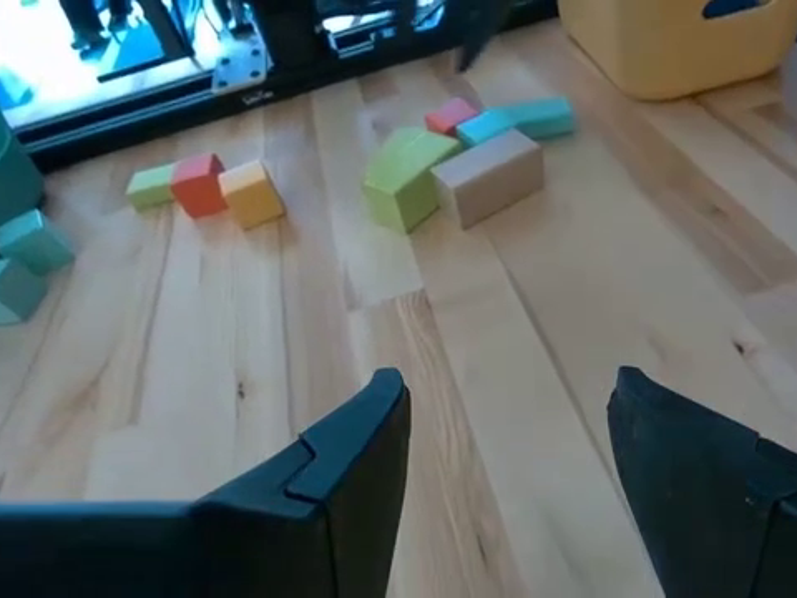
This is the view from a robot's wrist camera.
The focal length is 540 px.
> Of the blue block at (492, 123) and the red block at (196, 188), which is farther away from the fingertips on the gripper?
The red block.
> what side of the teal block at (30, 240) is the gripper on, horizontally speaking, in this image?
Right.
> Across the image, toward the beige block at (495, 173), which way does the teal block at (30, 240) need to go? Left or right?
Right.
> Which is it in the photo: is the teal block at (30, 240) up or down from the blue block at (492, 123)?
Down.
